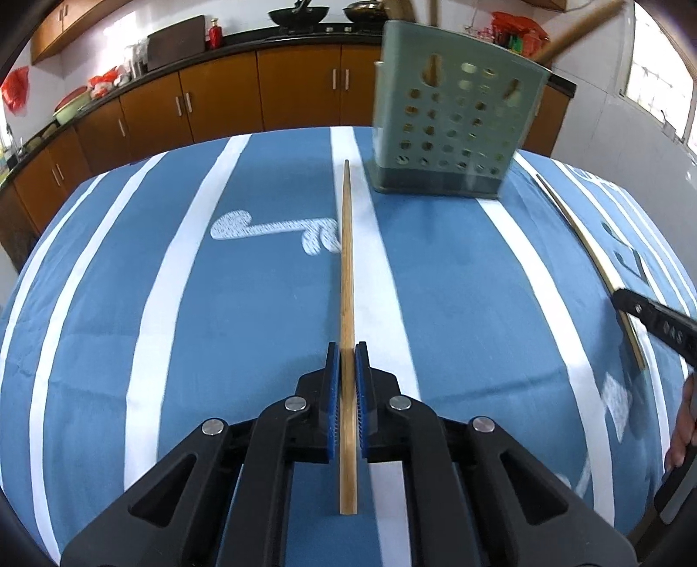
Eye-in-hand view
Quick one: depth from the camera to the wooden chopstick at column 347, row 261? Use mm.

161

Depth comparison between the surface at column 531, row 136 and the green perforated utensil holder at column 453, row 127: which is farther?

surface at column 531, row 136

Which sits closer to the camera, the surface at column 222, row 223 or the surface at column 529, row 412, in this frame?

surface at column 529, row 412

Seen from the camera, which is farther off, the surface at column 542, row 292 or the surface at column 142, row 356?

surface at column 542, row 292

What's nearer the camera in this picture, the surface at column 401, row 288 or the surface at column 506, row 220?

surface at column 401, row 288

